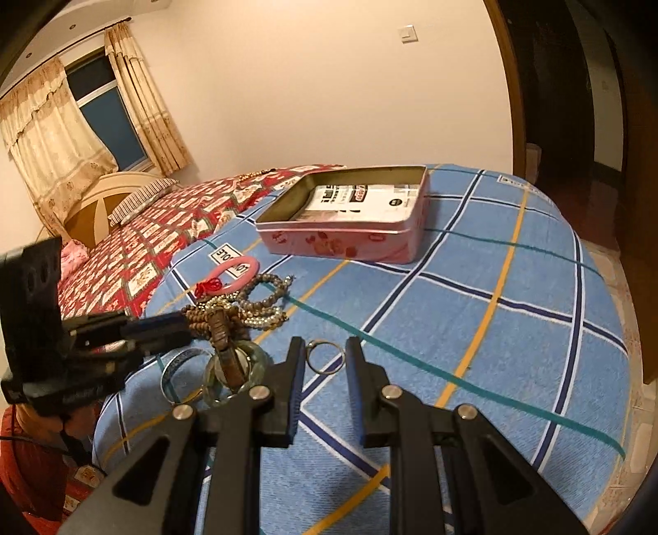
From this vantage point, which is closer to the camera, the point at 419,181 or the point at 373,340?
the point at 373,340

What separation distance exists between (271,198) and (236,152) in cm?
200.2

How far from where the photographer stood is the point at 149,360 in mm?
231

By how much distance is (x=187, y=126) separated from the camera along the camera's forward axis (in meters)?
1.779

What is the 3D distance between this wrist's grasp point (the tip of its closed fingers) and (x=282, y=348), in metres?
0.087

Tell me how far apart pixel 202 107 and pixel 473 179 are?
2.531 metres

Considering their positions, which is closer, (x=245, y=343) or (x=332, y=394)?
(x=332, y=394)

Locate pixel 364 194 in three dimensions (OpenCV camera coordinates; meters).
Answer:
(0.065, -0.129, 0.358)

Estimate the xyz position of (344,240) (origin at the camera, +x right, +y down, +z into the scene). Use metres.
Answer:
(0.023, -0.041, 0.251)

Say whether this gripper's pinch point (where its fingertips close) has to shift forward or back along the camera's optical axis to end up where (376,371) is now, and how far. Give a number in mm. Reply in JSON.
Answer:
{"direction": "back", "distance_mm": 36}

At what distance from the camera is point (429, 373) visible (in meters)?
0.147

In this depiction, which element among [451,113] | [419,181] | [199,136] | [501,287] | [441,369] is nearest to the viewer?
[441,369]

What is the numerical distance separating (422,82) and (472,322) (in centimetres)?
129.4

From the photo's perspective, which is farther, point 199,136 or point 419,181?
point 199,136

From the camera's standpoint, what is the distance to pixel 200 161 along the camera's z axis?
2.026 meters

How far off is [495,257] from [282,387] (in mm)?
218

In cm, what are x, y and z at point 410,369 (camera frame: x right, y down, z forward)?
(6.0, 6.0, 15.5)

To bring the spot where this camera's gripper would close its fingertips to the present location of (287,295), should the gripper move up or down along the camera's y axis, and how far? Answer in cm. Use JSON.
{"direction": "up", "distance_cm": 2.2}

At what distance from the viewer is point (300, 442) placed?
0.138 meters

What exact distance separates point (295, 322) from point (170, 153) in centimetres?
228.9

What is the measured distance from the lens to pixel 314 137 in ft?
4.920

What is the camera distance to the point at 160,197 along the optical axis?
154.2 cm

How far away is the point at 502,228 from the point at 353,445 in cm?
25.0

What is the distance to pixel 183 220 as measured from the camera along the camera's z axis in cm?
65.8

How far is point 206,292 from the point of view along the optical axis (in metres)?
0.286

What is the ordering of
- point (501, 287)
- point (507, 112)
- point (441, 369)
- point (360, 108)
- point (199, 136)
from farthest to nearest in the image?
point (199, 136) → point (360, 108) → point (507, 112) → point (501, 287) → point (441, 369)

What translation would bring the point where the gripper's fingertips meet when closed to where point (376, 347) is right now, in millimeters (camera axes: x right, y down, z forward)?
(40, 13, 49)
